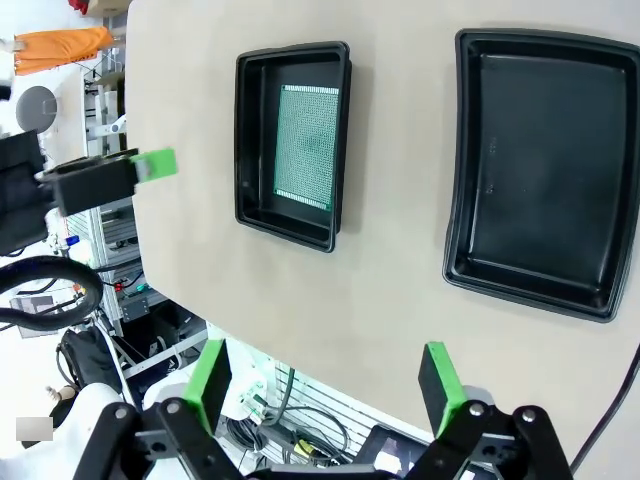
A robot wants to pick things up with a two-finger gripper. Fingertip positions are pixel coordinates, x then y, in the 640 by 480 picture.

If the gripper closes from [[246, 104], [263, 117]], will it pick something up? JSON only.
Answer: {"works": true}

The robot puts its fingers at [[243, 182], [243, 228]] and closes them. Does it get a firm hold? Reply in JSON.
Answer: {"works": false, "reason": "slips"}

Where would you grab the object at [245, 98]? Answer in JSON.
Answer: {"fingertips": [[279, 246], [284, 197]]}

